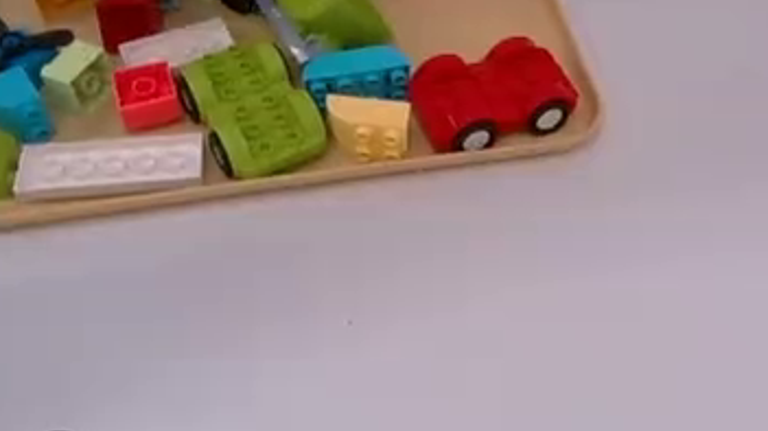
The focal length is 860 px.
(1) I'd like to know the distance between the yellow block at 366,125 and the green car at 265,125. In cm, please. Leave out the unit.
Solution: 5.7
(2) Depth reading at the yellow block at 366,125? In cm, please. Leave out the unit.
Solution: 47.7
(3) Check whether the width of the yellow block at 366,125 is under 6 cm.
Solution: yes
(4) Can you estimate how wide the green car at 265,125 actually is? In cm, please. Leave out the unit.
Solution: 5.4
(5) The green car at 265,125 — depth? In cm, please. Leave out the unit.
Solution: 48.0
